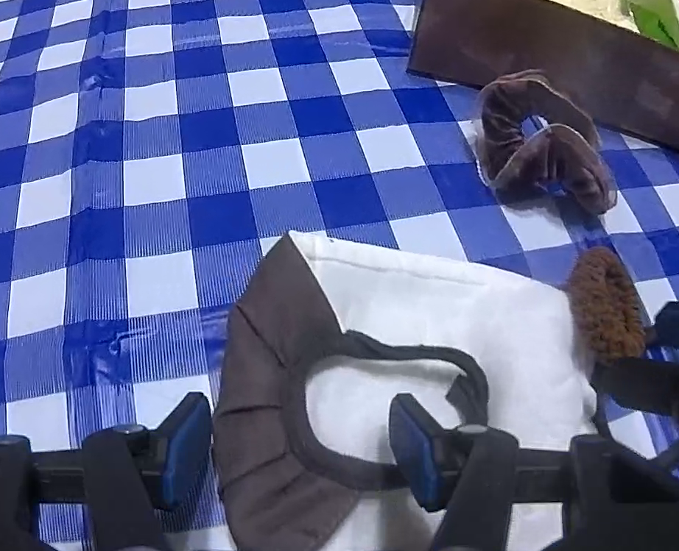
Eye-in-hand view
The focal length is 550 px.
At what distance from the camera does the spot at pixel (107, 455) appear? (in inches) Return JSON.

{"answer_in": 3.4}

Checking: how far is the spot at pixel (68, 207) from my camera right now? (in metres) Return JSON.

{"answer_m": 0.224}

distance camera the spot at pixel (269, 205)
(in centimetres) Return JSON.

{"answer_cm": 23.5}

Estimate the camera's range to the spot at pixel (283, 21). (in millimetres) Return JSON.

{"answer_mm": 305}

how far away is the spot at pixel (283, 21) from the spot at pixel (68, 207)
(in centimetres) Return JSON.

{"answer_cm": 17.2}

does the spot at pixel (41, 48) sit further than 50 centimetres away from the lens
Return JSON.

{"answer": false}

